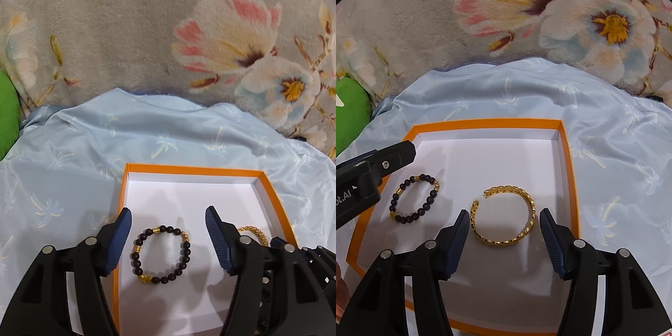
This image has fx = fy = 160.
distance from the orange-rimmed box at (193, 168) to the spot at pixel (162, 97) is roughly 145 mm
The distance from the camera to the spot at pixel (162, 97) is 262 mm.
When the grey floral blanket at (142, 52) and the light blue satin cloth at (64, 181) are compared by camera distance, the farther is the grey floral blanket.
The segment joining the light blue satin cloth at (64, 181) and the spot at pixel (71, 278) has a length of 127 mm.
The scene depth at the orange-rimmed box at (193, 168) is 202 mm.
